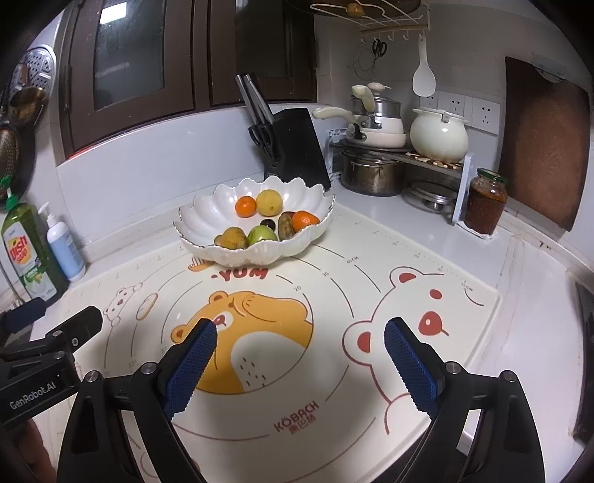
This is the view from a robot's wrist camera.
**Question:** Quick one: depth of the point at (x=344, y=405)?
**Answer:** 178 millimetres.

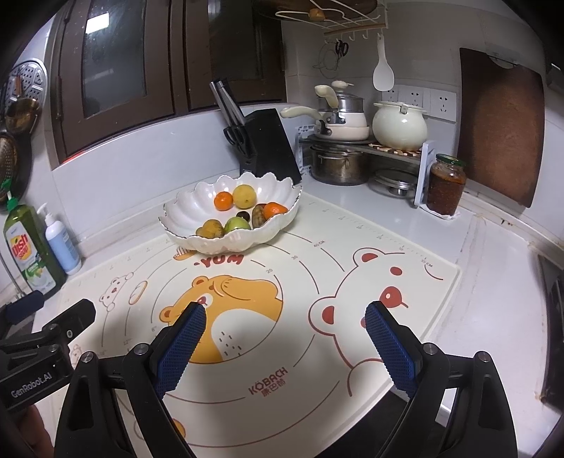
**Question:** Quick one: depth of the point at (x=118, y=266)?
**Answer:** 362 millimetres.

